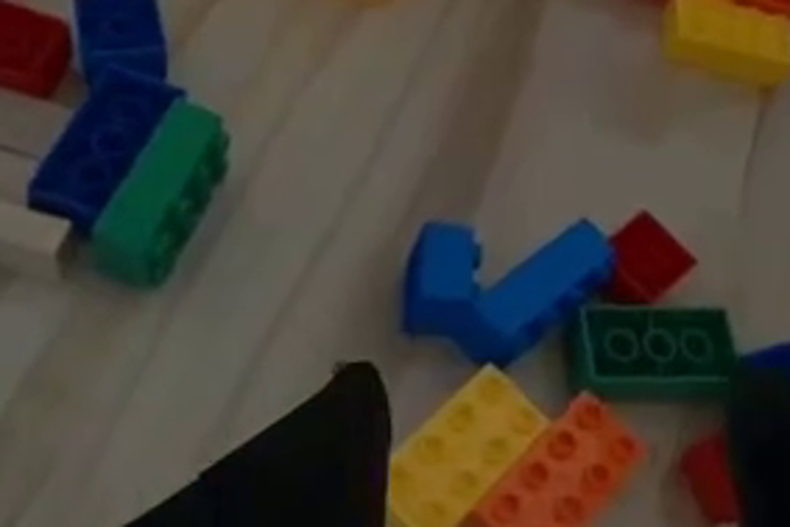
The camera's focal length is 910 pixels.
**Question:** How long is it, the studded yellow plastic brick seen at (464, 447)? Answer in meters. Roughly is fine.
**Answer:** 0.06 meters

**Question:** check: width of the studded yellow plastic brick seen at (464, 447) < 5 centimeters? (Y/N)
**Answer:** Y

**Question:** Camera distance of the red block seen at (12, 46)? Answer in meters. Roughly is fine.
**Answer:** 0.34 meters

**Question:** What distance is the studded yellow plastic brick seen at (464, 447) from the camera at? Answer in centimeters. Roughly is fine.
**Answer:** 31 centimeters

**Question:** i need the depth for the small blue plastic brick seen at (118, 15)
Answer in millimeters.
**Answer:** 358 millimeters

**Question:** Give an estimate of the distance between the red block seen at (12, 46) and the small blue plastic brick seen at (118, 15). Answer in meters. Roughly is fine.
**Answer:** 0.04 meters

